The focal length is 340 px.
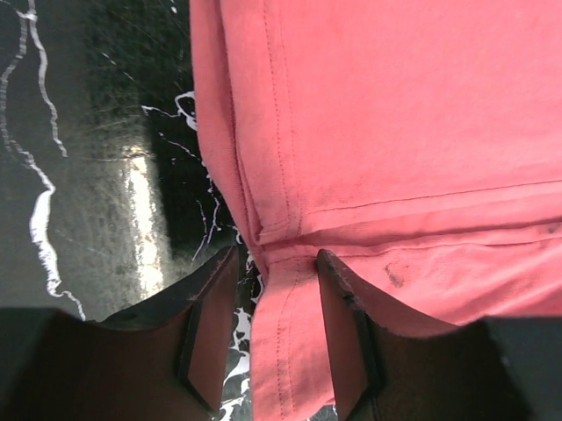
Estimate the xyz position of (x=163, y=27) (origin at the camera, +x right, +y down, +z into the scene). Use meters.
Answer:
(-0.045, -0.070, 0.127)

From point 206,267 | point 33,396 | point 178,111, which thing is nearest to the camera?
point 33,396

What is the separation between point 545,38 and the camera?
161mm

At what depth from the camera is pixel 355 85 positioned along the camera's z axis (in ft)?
0.490

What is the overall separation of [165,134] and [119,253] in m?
0.057

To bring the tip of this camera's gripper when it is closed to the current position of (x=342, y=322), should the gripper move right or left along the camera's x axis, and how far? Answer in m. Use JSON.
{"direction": "right", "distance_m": 0.019}

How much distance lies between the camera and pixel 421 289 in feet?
0.604

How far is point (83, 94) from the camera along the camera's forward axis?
0.128 metres

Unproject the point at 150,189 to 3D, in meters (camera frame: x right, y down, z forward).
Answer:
(-0.056, -0.011, 0.145)

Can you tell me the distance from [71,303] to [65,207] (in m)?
0.045

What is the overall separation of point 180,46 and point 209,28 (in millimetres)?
13

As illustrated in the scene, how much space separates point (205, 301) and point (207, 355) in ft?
0.055

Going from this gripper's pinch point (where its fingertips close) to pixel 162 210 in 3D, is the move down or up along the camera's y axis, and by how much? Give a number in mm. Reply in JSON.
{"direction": "up", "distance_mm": 21}

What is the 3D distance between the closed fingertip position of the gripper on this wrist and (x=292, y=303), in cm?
3.0

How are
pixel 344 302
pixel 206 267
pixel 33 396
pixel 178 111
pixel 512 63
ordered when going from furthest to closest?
pixel 512 63, pixel 178 111, pixel 206 267, pixel 344 302, pixel 33 396

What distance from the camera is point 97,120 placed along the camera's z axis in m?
0.132

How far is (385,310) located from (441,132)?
117mm

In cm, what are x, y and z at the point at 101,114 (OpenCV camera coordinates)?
(-7.0, -3.9, 13.2)

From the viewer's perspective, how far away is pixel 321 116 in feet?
0.491

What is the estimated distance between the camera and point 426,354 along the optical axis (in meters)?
0.046

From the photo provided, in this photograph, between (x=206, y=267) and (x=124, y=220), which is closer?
(x=206, y=267)

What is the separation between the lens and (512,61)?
0.162 metres

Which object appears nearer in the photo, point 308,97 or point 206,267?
point 206,267

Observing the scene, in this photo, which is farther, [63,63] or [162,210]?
[162,210]

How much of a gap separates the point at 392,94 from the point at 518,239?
0.120 meters

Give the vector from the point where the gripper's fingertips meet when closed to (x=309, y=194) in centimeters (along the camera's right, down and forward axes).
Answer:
(1.4, -2.8, 0.4)

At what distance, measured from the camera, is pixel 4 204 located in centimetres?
13.4
